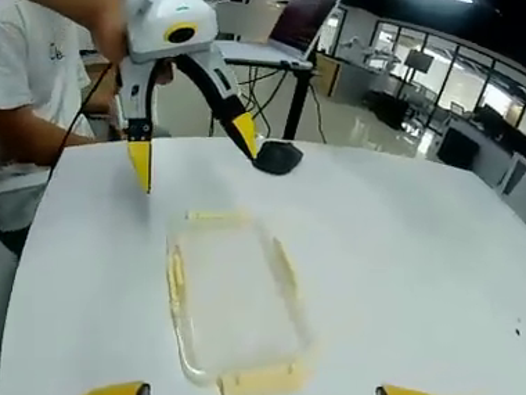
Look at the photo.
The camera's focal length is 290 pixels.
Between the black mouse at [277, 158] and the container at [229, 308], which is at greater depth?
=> The black mouse.
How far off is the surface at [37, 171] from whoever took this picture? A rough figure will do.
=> 469 millimeters.
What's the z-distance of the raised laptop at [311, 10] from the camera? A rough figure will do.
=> 586 millimeters.
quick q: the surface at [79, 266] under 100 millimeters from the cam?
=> No.
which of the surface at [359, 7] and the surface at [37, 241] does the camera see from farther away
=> The surface at [359, 7].
